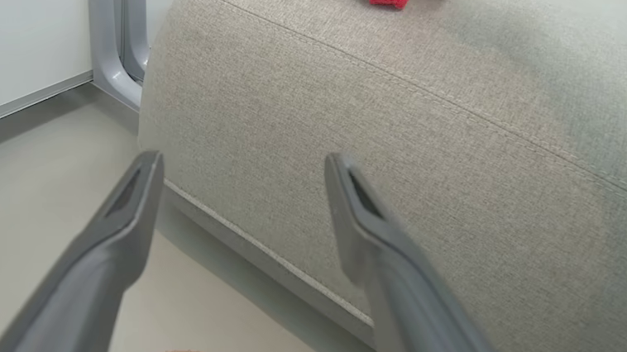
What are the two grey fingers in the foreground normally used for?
Gripping and picking up objects
Is the distance from the camera to the surface at (113,214) greater than the distance to the surface at (514,64)? Write 1 for yes and 0 for no.
0
What's the camera depth reading for the seat at (447,123) (cm)? Number only.
30.4
What's the depth to the surface at (472,116) (cm)? Number only.
30.4
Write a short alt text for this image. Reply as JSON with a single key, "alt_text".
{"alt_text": "Two grey gripper fingers in front of a beige fabric-covered piece of furniture, with a bit of red at the top edge"}
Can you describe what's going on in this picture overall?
A gripper with two open grey fingers is pointed at a large piece of furniture covered in beige woven fabric with visible seams. The floor is pale and smooth, and a grey frame stands beside a white panel at the upper left. A small part of something red shows at the top edge.
